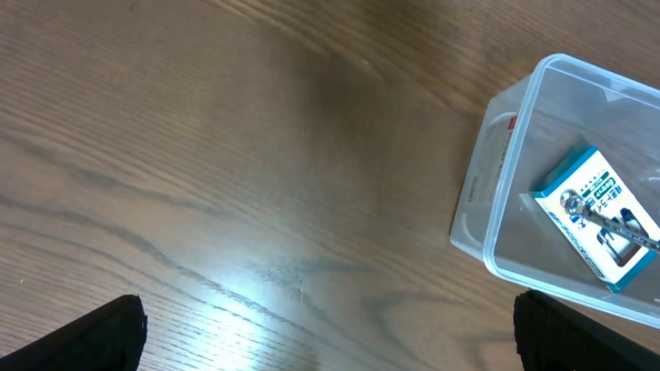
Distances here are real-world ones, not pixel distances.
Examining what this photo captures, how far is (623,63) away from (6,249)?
0.657 m

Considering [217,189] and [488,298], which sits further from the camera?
[488,298]

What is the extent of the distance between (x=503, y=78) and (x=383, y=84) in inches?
5.25

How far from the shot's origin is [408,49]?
1.212 feet

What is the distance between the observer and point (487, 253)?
0.275 m

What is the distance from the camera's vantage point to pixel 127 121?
0.342m

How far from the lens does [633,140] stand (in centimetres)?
38.9

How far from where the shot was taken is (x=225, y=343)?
1.141 feet

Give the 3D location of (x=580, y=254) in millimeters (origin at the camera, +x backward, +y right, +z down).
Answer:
(-381, 273, 76)

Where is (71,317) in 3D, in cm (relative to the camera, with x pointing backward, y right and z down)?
(-33.6, -23.6, 12.0)

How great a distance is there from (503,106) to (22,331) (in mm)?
490

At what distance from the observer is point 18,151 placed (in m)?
0.333

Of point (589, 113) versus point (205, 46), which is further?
point (589, 113)

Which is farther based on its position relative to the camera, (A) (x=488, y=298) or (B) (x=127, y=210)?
(A) (x=488, y=298)

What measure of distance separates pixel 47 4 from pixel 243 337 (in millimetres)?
360

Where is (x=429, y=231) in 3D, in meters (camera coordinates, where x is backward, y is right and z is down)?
(-0.368, 0.102, 0.047)

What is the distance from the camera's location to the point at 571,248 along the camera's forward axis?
38.1 centimetres

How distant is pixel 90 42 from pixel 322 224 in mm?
278

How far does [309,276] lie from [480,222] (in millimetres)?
167

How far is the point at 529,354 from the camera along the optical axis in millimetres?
88

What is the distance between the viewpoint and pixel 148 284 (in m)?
0.342
